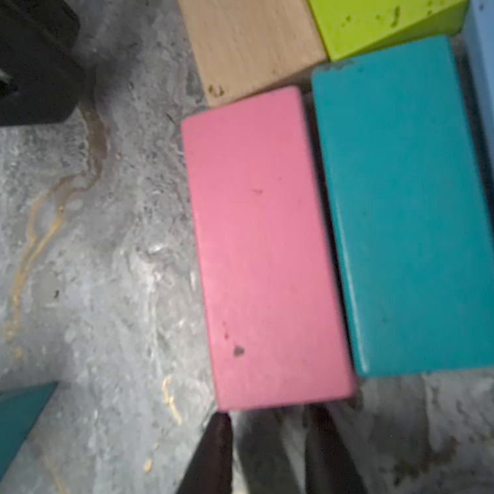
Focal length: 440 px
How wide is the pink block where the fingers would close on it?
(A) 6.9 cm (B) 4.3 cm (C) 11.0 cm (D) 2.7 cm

D

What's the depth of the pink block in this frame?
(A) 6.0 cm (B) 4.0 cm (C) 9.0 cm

C

